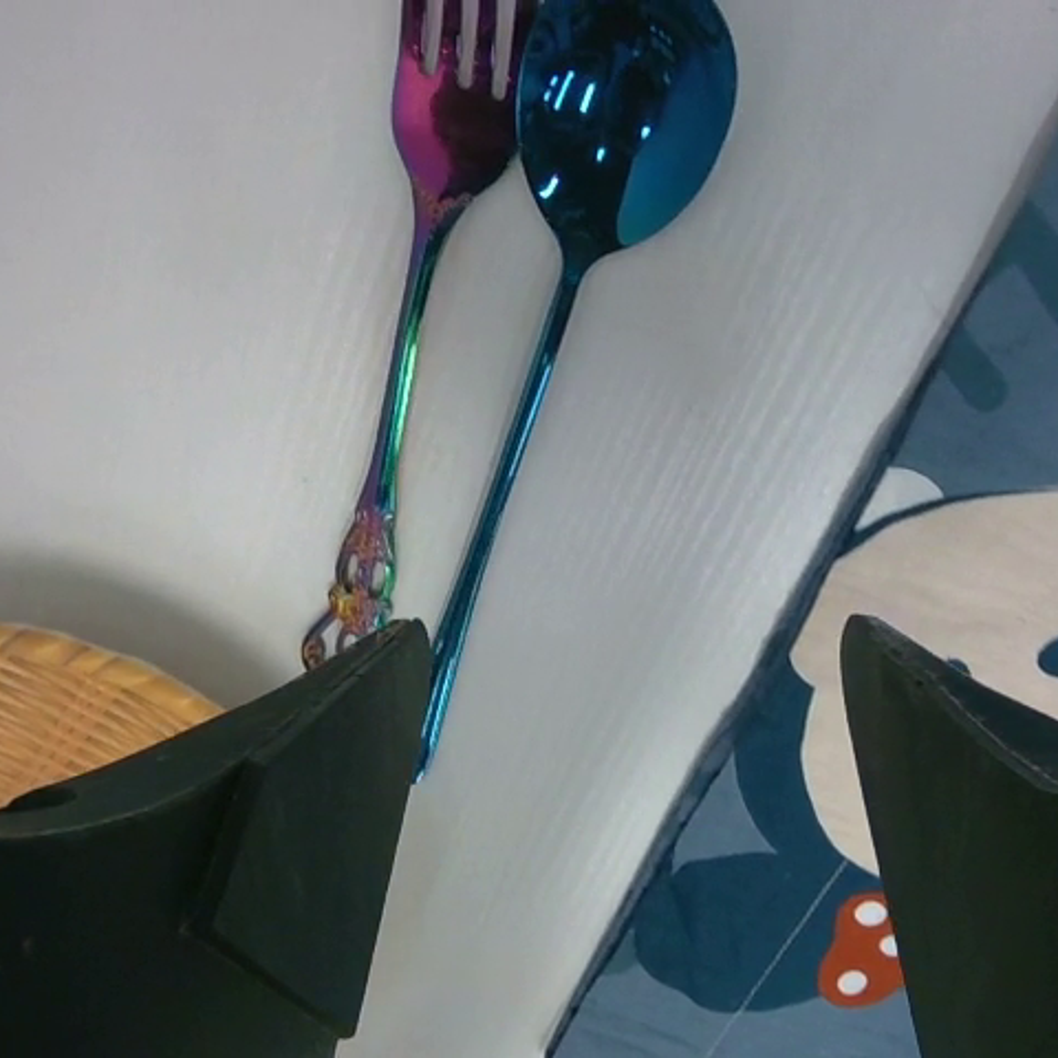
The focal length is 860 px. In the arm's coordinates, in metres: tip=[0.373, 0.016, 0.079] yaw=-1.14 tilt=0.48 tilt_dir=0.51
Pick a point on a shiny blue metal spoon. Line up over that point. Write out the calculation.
Shiny blue metal spoon: at (629, 100)
Spot straight below the gripper: (645, 514)
Gap right in the picture ~ -0.001 m
Gap up in the picture ~ 0.086 m
Picture right, in the arm's axes = (cos(yaw), sin(yaw)) = (cos(-1.14), sin(-1.14)) = (0.418, -0.909)
Picture up, in the arm's axes = (-sin(yaw), cos(yaw)) = (0.909, 0.418)
Move = gap right * picture right + gap up * picture up = -0.001 * (0.418, -0.909) + 0.086 * (0.909, 0.418) = (0.078, 0.037) m
Target = tip + move = (0.373, 0.016) + (0.078, 0.037) = (0.451, 0.053) m
Distance to move = sqrt(0.078**2 + 0.037**2) = 0.086 m
Lined up already (within 0.02 m)? 0.086 >= 0.02, so no
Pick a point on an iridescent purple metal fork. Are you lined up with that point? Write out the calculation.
Iridescent purple metal fork: at (408, 329)
Spot straight below the gripper: (645, 514)
Gap right in the picture ~ -0.052 m
Gap up in the picture ~ 0.043 m
Picture right, in the arm's axes = (cos(yaw), sin(yaw)) = (cos(-1.14), sin(-1.14)) = (0.418, -0.909)
Picture up, in the arm's axes = (-sin(yaw), cos(yaw)) = (0.909, 0.418)
Move = gap right * picture right + gap up * picture up = -0.052 * (0.418, -0.909) + 0.043 * (0.909, 0.418) = (0.017, 0.065) m
Target = tip + move = (0.373, 0.016) + (0.017, 0.065) = (0.390, 0.081) m
Distance to move = sqrt(0.017**2 + 0.065**2) = 0.067 m
Lined up (within 0.02 m)? 0.067 >= 0.02, so no
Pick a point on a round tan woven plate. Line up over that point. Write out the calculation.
Round tan woven plate: at (23, 704)
Spot straight below the gripper: (645, 514)
Gap right in the picture ~ -0.163 m
Gap up in the picture ~ -0.051 m
Picture right, in the arm's axes = (cos(yaw), sin(yaw)) = (cos(-1.14), sin(-1.14)) = (0.418, -0.909)
Picture up, in the arm's axes = (-sin(yaw), cos(yaw)) = (0.909, 0.418)
Move = gap right * picture right + gap up * picture up = -0.163 * (0.418, -0.909) + (-0.051) * (0.909, 0.418) = (-0.114, 0.127) m
Target = tip + move = (0.373, 0.016) + (-0.114, 0.127) = (0.259, 0.143) m
Distance to move = sqrt((-0.114)**2 + 0.127**2) = 0.171 m
Lined up already (within 0.02 m)? 0.171 >= 0.02, so no
